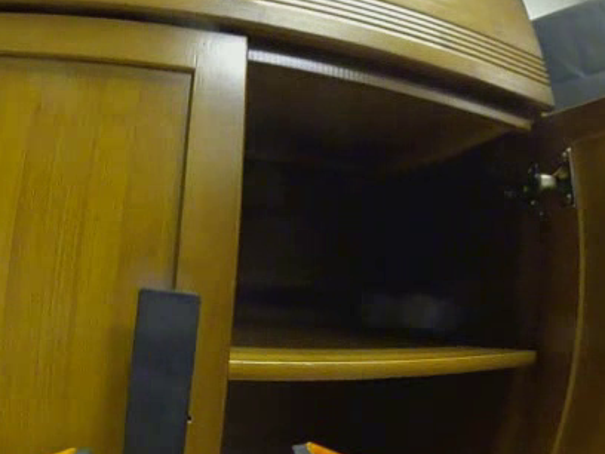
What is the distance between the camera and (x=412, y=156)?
550 mm

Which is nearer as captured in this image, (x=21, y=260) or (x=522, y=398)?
(x=21, y=260)

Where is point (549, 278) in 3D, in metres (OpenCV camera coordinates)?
(0.223, 0.049, 0.380)

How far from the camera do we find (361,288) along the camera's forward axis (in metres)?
0.655

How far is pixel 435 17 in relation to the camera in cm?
36.3

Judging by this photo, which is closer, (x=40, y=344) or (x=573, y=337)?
(x=40, y=344)

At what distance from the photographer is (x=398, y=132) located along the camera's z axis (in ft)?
1.549

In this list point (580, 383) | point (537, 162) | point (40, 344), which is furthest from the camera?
point (537, 162)

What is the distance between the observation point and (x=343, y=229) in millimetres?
650

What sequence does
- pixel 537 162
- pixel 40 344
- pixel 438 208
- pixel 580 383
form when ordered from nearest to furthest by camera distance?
pixel 40 344 < pixel 580 383 < pixel 537 162 < pixel 438 208

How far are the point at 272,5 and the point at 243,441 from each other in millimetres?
542

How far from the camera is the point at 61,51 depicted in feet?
0.800

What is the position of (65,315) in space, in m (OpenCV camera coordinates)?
(-0.129, 0.057, 0.234)

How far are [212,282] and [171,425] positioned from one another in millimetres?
95

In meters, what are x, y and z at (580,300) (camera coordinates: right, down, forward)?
(0.236, 0.066, 0.344)

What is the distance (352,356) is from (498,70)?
298 mm

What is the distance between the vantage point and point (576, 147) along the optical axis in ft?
1.198

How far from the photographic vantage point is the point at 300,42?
12.46 inches

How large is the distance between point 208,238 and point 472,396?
1.127ft

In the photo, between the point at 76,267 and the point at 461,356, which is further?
the point at 461,356

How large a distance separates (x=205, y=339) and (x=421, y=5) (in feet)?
1.129

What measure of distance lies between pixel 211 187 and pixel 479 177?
323mm

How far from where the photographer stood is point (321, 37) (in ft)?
1.029
